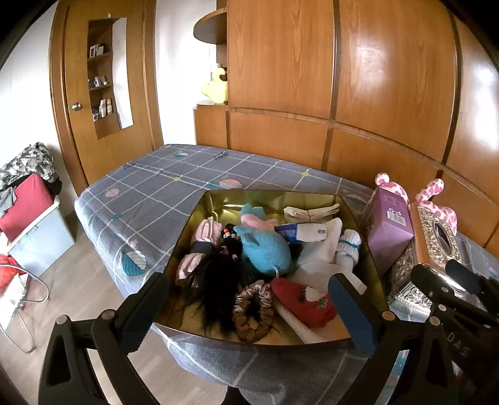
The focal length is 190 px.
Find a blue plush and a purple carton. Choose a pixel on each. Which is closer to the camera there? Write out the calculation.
Blue plush: at (265, 248), depth ≈ 23.2 cm
Purple carton: at (389, 226), depth ≈ 20.7 cm
Depths: 20.7 < 23.2
Closer to the camera: purple carton
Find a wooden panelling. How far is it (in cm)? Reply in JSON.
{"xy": [390, 103], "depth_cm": 33.8}
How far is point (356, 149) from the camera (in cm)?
47.6
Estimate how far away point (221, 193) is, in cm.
37.6
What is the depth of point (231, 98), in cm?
60.8
